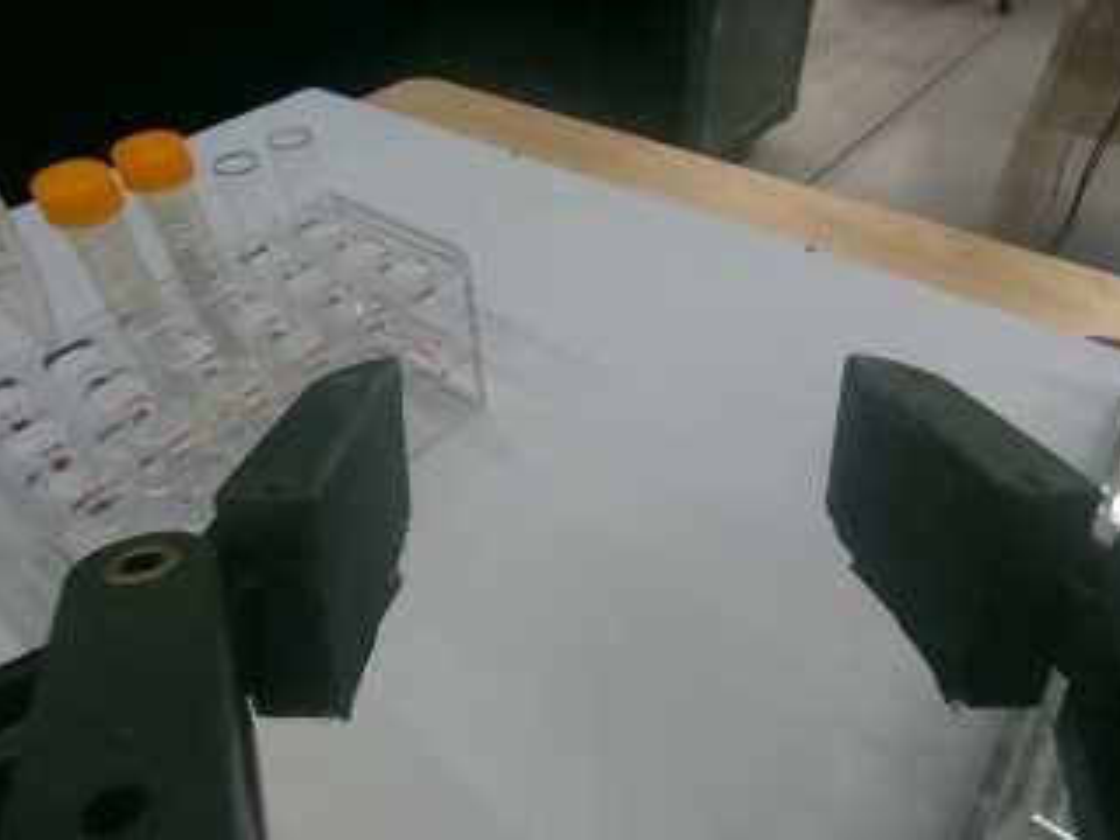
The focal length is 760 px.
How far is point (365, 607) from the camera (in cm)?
8.5
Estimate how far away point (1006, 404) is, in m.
0.309
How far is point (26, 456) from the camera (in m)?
0.207
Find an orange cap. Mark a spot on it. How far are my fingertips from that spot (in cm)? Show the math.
Where the fingertips would meet: at (626, 478), depth ≈ 11.2 cm
Orange cap: at (75, 187), depth ≈ 20.8 cm
Forward = object depth - fingertip depth = 20.8 - 11.2 = 9.6 cm
Right of the fingertips ≈ -14.4 cm
Down from the fingertips ≈ -7.3 cm
Straight-line distance = √(forward² + right² + down²) = √(9.6² + (-14.4)² + (-7.3)²) = 18.8 cm
